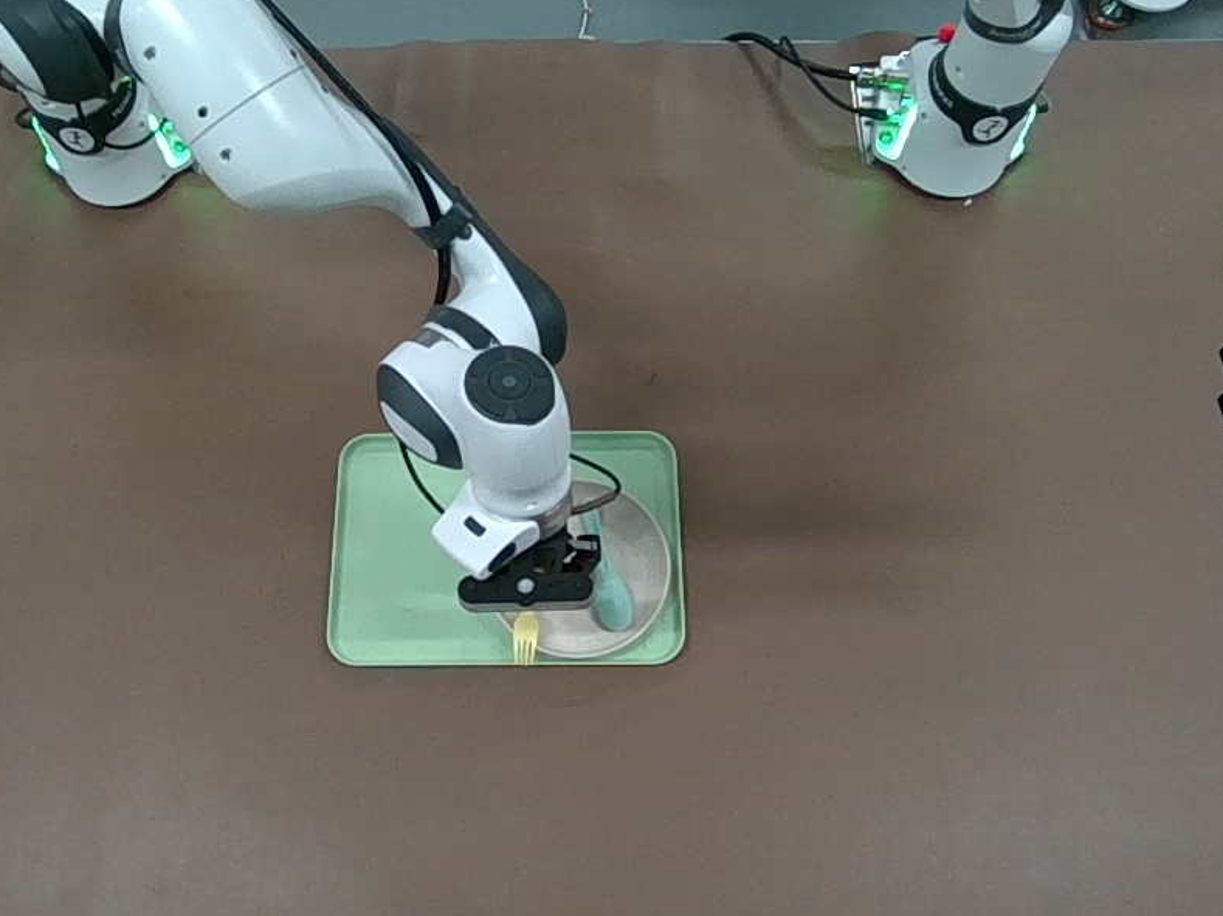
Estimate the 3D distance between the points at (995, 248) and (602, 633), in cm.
69.6
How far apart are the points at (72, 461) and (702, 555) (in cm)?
73.4
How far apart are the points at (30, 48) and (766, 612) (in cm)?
84.1
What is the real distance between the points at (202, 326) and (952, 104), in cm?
92.0
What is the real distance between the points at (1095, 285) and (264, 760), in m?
1.108
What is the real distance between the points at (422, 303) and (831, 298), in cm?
49.6
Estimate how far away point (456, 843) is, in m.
1.025
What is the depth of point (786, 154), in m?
1.320
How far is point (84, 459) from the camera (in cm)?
118.9
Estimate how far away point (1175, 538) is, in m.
1.122
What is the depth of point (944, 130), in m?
1.209
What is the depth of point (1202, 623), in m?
1.089
